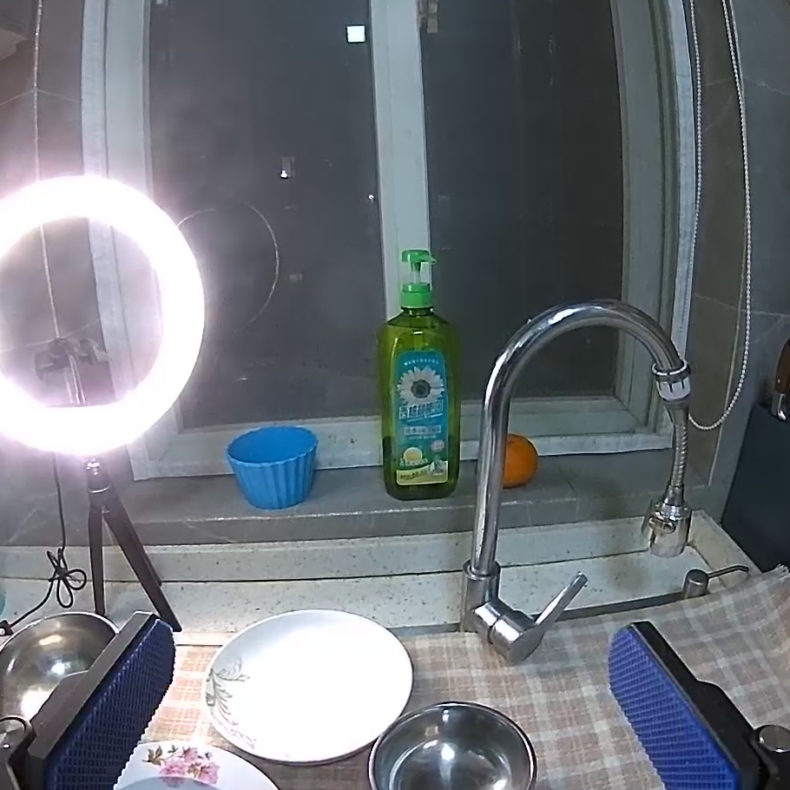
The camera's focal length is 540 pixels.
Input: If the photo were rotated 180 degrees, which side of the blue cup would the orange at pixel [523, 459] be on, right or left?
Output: left
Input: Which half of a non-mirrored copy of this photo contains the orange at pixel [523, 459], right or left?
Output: right
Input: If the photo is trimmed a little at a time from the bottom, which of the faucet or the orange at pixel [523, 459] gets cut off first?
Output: the faucet
